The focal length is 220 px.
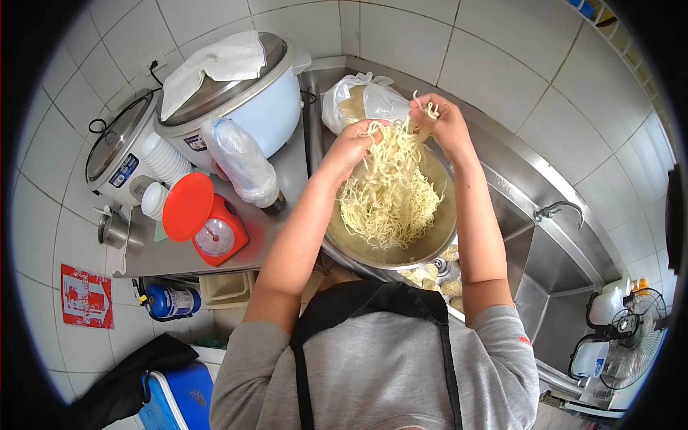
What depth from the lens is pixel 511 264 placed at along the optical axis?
2.333 ft

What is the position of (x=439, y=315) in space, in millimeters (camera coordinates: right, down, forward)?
(123, 126, 255)

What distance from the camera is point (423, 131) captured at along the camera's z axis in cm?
33.3

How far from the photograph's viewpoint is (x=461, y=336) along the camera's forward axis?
21.9cm

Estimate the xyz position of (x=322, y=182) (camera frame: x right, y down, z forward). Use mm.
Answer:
(-37, -55, 315)

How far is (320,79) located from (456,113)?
0.682 m

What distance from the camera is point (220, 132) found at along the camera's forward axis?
27.0cm

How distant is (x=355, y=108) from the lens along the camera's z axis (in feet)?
2.219

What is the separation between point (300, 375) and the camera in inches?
6.96

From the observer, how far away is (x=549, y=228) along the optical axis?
0.557 metres

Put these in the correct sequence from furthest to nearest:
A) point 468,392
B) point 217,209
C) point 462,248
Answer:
point 217,209
point 462,248
point 468,392

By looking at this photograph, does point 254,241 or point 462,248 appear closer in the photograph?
point 462,248

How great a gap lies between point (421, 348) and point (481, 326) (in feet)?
0.336

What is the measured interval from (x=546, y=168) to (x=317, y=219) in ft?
2.364

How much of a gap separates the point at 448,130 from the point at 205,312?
1579mm

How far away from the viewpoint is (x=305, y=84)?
2.452 feet

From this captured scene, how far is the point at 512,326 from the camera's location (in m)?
0.204

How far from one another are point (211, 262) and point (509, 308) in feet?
2.071

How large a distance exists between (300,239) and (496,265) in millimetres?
314

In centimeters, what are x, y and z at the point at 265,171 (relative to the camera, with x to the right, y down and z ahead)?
(-16.1, -9.6, 40.1)

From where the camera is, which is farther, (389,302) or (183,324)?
(183,324)

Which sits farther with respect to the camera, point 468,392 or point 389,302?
point 389,302

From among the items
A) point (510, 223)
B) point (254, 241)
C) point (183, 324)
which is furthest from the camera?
point (183, 324)
